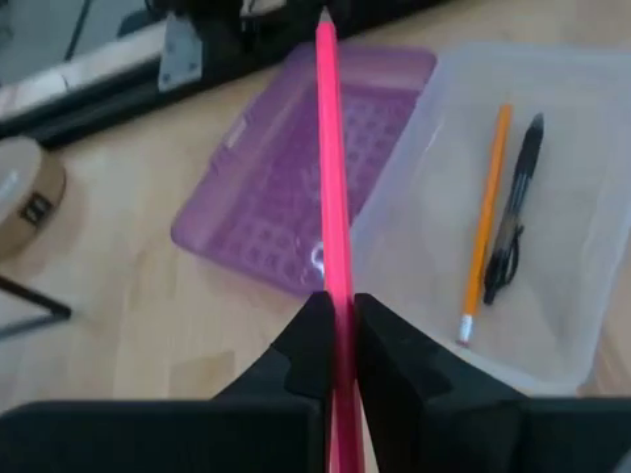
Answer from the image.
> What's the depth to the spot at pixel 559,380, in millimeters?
202
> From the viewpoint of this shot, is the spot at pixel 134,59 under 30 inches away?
Yes
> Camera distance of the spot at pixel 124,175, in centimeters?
41.8
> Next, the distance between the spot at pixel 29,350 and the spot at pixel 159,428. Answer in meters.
0.380
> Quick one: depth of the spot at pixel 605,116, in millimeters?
280
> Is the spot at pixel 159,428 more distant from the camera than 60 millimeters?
No
